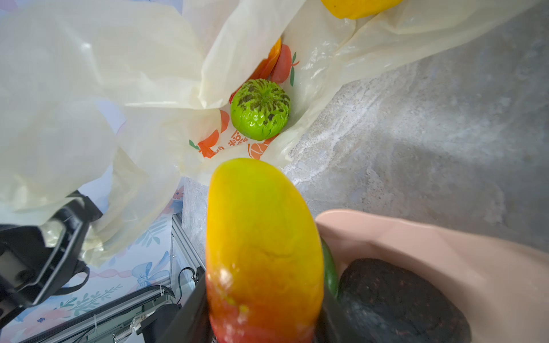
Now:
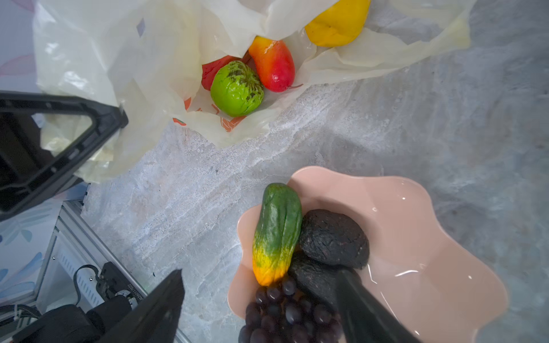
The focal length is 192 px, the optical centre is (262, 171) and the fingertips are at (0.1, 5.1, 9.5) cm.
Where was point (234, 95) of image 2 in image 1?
[250, 123]
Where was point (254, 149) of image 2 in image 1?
[291, 168]
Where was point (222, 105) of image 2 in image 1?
[245, 133]
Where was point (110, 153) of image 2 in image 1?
[97, 240]
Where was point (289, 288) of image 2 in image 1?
out of view
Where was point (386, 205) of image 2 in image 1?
[495, 273]
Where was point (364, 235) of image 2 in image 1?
[456, 315]
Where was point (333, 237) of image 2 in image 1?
[383, 319]
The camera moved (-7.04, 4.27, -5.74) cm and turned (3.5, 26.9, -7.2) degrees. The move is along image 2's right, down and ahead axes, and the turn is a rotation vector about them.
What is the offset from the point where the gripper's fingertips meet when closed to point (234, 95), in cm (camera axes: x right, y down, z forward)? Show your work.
Match in image 1: (250, 123)
Lens distortion: small
Corrected for the turn = (250, 123) rotated by (-3.5, -26.9, 7.2) degrees = (157, 122)
Parallax in x = 157 − 234 = -77 px
Pixels from centre = 157 − 262 = -105 px
Depth = (focal length × move right − pixels from centre × move ahead) / parallax = (192 × (-7.04) − (-105) × (-5.74)) / (-77) = (-1351.68 − 602.7) / (-77) = -1954.38 / (-77) = 25.4 cm
Right of the camera ≈ -3.8 cm
Down from the camera ≈ -9.3 cm
From the fingertips = (right, down, depth) − fingertips = (-3.8, -9.3, 25.4) − (0.1, 5.1, 9.5) = (-3.9, -14.4, 15.9) cm
Would closing now pinch that exact spot? no
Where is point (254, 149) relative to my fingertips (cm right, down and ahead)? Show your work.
Match in image 1: (291, 168)
Lens distortion: small
Corrected for the turn = (291, 168) rotated by (-3.5, -26.9, 7.2) degrees = (198, 178)
Parallax in x = 198 − 254 = -56 px
Pixels from centre = 198 − 262 = -64 px
Depth = (focal length × move right − pixels from centre × move ahead) / parallax = (192 × (-7.04) − (-64) × (-5.74)) / (-56) = (-1351.68 − 367.36) / (-56) = -1719.04 / (-56) = 30.7 cm
Right of the camera ≈ -1.3 cm
Down from the camera ≈ -3.3 cm
From the fingertips = (right, down, depth) − fingertips = (-1.3, -3.3, 30.7) − (0.1, 5.1, 9.5) = (-1.4, -8.4, 21.2) cm
Would closing now pinch that exact spot? no
